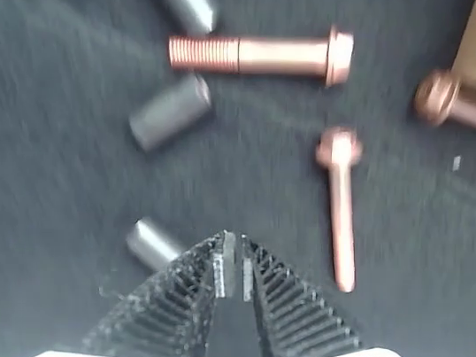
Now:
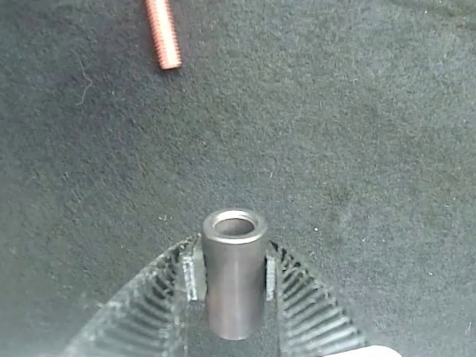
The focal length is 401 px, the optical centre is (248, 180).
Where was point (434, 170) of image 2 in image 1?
out of view
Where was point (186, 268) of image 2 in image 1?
on the gripper
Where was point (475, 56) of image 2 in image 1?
out of view
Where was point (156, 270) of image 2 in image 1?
on the gripper
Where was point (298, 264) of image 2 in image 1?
on the gripper
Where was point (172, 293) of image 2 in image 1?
on the gripper
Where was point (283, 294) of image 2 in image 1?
on the gripper
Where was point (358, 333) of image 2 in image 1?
on the gripper
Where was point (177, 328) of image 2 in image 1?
on the gripper
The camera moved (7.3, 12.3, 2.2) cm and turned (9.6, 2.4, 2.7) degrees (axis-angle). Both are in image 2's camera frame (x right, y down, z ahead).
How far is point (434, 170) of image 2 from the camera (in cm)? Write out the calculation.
Match in image 1: out of view, so can't triangulate
Depth by eye ≈ 18.3 cm
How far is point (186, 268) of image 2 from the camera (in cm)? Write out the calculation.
Match in image 1: it moves with the camera, so can't triangulate
Depth by eye ≈ 11.4 cm
